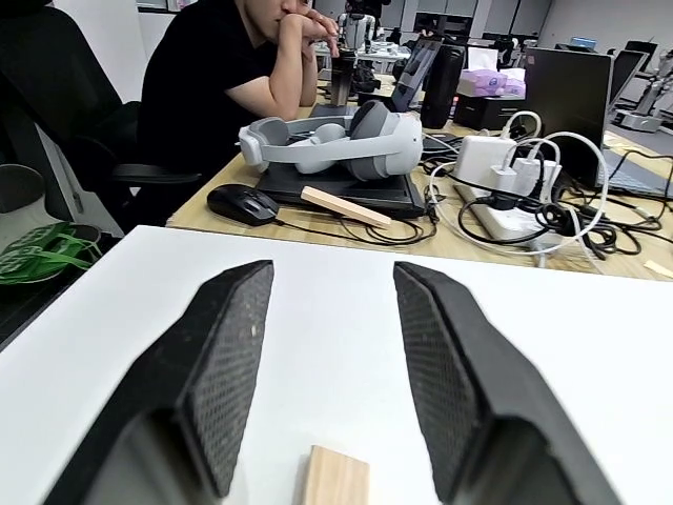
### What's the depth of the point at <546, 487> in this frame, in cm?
4.4 cm.

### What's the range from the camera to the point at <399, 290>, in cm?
9.4 cm.

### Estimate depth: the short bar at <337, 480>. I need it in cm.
18.9 cm.

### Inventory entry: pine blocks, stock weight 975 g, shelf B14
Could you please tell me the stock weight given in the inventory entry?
975 g

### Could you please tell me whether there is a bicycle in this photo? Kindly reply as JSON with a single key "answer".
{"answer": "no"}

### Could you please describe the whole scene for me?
Two dark gripper fingers reach over a white surface, with a light wooden piece near the bottom between them. Behind it is a wooden desk holding a headset, a mouse, laptops, chargers and tangled cables. A person in a black top sits at the desk on the left, and more equipment is visible in the room behind.

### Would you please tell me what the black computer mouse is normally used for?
Moving a computer's pointer and clicking

